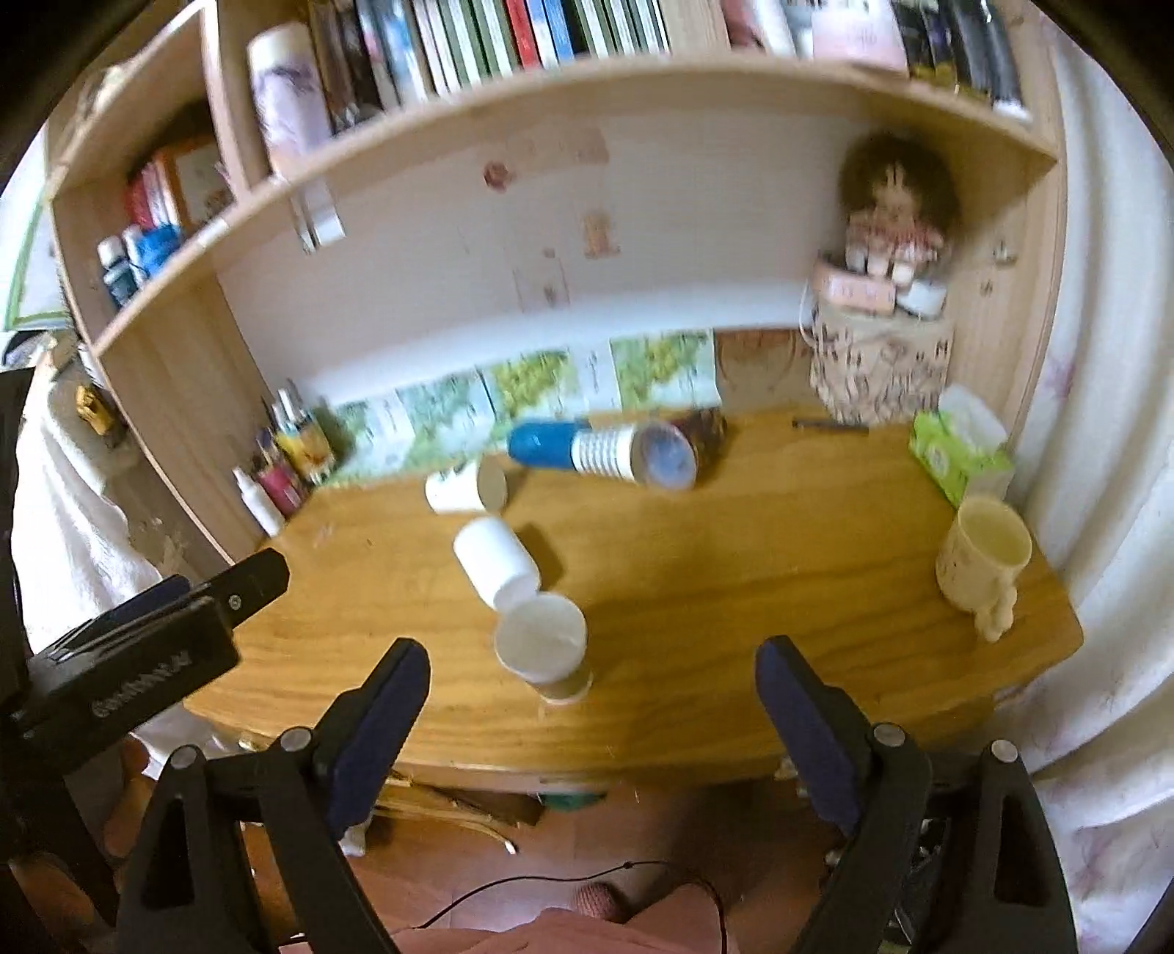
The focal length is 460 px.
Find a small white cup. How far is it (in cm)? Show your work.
Location: (470, 485)
Endpoints: (465, 463), (465, 511)
Size in pixels = 511 - 463 = 48 px
Actual size ≈ 5.9 cm
Depth = focal length * actual size / size in pixels = 460 * 5.9 / 48 = 56.5 cm
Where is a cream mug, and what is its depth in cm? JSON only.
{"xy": [984, 566], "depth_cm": 28.9}
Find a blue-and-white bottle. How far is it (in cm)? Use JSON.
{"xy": [602, 452], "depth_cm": 53.7}
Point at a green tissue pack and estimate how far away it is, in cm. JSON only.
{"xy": [954, 452], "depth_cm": 40.8}
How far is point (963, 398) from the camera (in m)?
0.410
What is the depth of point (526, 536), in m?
0.529
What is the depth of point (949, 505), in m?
0.435
